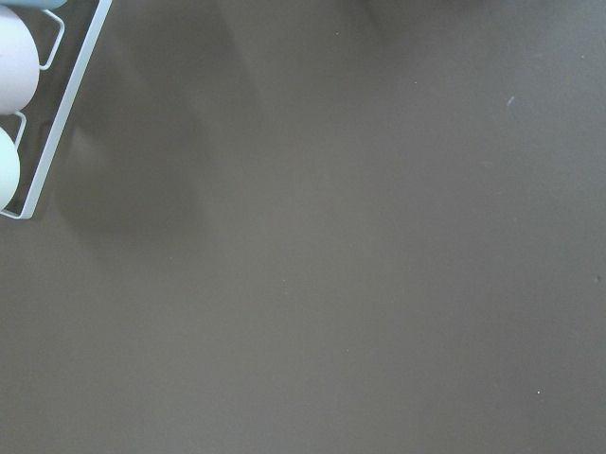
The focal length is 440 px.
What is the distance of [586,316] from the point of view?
372mm

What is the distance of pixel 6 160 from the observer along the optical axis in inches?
11.59

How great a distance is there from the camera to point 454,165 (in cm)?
37.3

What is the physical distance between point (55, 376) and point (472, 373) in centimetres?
36.0

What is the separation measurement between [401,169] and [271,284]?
147 millimetres

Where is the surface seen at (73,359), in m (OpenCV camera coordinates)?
(-0.200, 0.113, 0.382)

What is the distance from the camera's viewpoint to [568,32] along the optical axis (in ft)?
1.212

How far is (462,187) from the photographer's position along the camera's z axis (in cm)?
37.3

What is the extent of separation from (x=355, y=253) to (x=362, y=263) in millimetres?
11

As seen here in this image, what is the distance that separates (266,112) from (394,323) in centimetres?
21.1

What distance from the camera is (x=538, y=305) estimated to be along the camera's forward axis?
37.3 centimetres

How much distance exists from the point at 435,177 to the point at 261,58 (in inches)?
7.03

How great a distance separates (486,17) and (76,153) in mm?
368

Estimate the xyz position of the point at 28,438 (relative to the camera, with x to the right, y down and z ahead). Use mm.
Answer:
(-241, 184, 384)

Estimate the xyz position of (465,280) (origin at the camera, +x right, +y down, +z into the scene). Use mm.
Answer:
(137, 43, 374)

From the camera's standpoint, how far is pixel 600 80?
36.9 cm

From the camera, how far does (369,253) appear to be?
0.375 m

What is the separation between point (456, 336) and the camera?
37.4 cm
